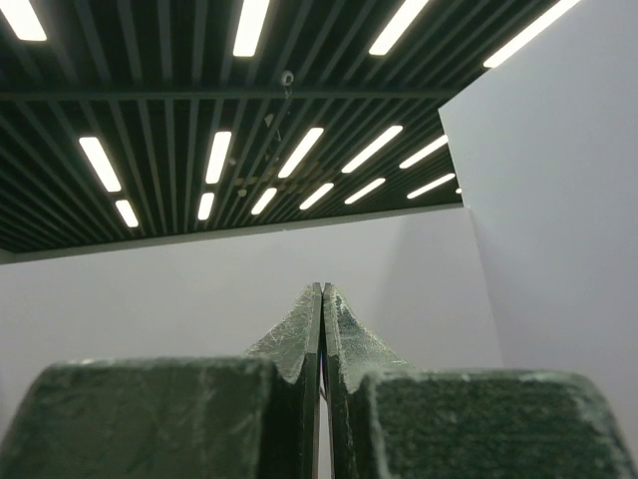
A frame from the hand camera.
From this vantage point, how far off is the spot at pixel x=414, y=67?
Around 2.527 meters
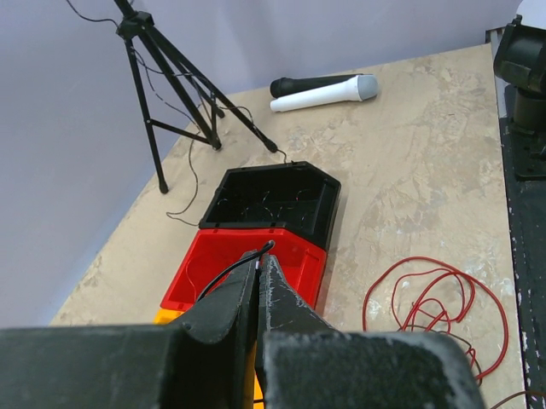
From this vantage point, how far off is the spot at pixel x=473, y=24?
Around 0.637 meters
